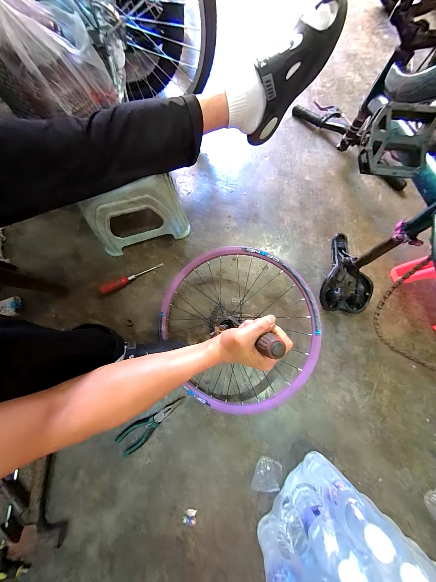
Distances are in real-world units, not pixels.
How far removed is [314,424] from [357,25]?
1758 mm

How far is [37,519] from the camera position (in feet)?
1.520

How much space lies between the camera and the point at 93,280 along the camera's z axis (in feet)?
2.125

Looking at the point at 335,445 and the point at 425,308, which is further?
the point at 425,308

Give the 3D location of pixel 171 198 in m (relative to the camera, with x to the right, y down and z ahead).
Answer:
(-0.129, -0.255, 0.549)

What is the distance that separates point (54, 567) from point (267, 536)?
0.499 m

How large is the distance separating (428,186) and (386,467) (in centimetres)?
64.8

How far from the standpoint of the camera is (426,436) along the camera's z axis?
20.12 inches

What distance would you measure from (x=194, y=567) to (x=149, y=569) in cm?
10.9

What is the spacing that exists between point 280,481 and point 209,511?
186 mm

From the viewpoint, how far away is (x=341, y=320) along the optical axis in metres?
0.594

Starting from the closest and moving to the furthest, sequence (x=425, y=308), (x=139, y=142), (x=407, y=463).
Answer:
(x=139, y=142)
(x=407, y=463)
(x=425, y=308)

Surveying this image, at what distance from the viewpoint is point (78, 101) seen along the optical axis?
19.67 inches

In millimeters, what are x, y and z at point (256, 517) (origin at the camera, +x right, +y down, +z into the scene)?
(90, 538, 471)

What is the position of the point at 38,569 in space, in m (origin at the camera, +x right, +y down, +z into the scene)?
(-0.414, 0.642, 0.457)

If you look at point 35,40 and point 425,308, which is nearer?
point 35,40

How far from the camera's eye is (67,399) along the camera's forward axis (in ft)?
0.851

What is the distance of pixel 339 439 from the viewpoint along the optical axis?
51.1 centimetres

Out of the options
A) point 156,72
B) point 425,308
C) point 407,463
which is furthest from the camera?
point 156,72

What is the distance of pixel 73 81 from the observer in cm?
47.9

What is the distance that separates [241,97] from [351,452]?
90.7 centimetres

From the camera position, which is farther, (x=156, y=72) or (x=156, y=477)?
(x=156, y=72)

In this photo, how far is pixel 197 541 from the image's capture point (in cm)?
46.8
